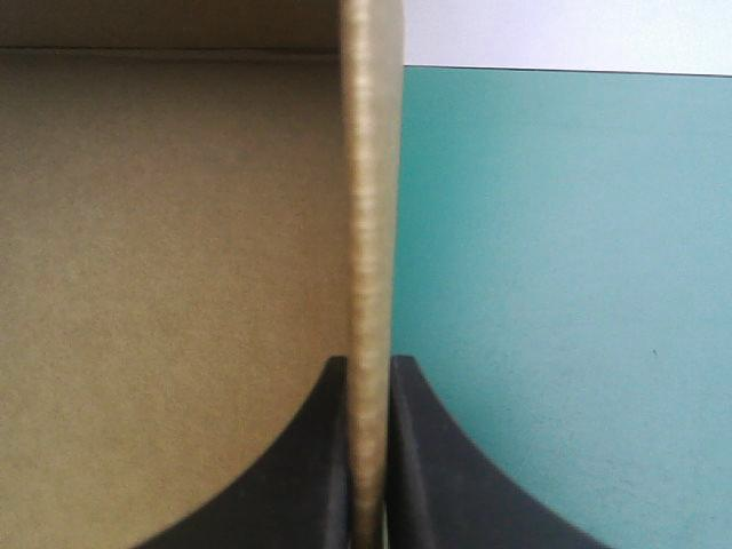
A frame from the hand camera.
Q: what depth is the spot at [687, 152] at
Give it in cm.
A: 39.8
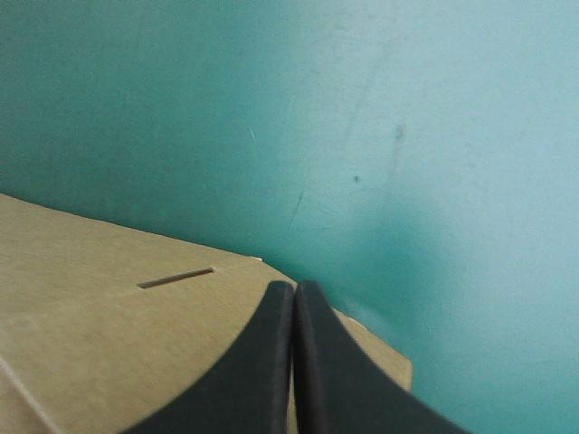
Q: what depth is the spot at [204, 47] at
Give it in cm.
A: 30.8
